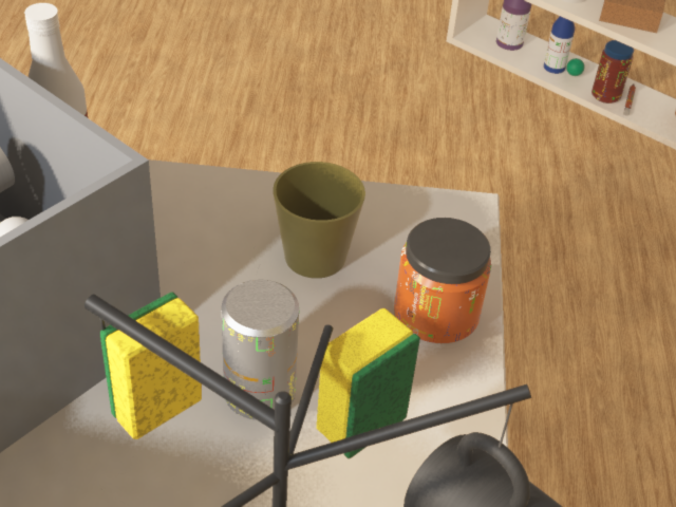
### Which one is less deep in the scene, the cup at x=320, y=202 or the sponge at x=147, y=375?
sponge

### Need depth of the surface at x=143, y=261 from the camera. Measure in centimetres. Just the number.
92.6

### the can at x=260, y=340 or the surface at x=636, y=274 nearer to camera
can at x=260, y=340

### Quick one: depth of the surface at x=433, y=212, in centimetres? Just the number.
116.5

